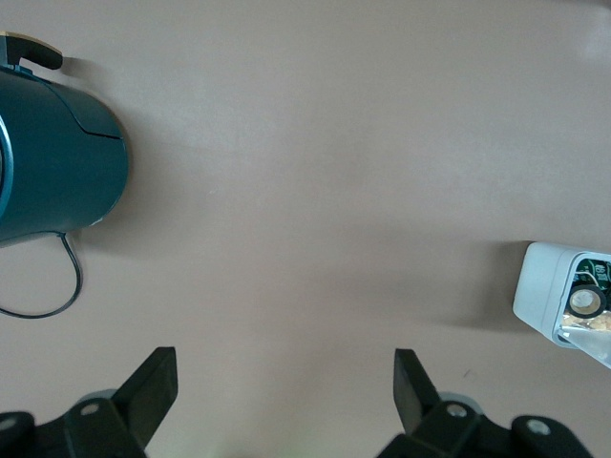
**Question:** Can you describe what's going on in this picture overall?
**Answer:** A plain, light greyish-beige surface fills most of the view, with a dark teal rounded object with a black handle-like part and a thin cord at the left edge. At the right edge is a white casing with an open side showing a round part and some green circuitry. Two black gripper fingers reach in from the bottom.

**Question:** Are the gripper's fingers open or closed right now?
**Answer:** The gripper is open, with a wide gap between its two fingers.

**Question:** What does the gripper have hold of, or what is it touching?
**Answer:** Nothing that can be seen.

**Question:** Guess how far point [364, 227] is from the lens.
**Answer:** Around 63.9 centimetres.

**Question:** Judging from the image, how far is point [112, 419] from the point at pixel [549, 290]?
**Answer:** Around 63.9 centimetres.

